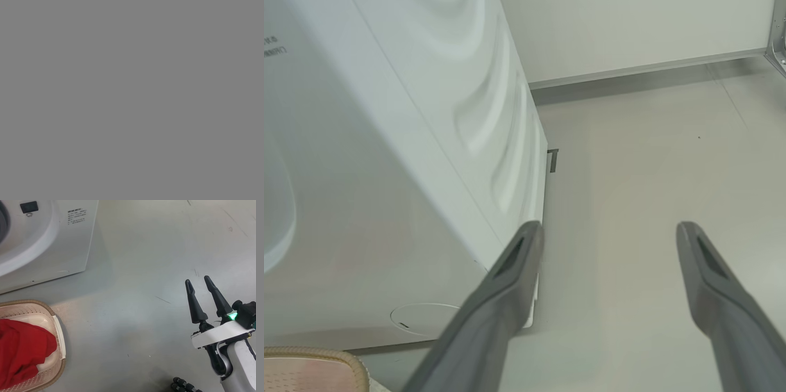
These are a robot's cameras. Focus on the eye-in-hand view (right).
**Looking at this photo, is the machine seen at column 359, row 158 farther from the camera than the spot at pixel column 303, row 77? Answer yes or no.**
Yes

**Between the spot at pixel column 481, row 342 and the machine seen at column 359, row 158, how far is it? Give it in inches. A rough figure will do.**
About 10 in, straight-line.

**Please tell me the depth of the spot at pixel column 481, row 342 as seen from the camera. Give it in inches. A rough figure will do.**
3 in from the camera.

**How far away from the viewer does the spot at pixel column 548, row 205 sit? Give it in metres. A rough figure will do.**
0.71 m.

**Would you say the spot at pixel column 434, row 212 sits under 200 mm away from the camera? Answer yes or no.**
No

